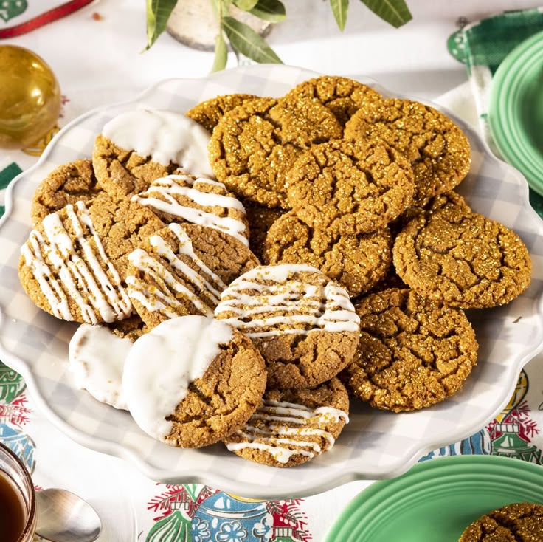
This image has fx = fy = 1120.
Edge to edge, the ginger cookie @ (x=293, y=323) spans 7 cm.
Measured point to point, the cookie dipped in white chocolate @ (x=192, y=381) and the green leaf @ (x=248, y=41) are 25 cm apart.
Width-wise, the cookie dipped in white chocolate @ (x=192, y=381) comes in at 7 cm.
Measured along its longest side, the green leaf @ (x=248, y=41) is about 4 cm.
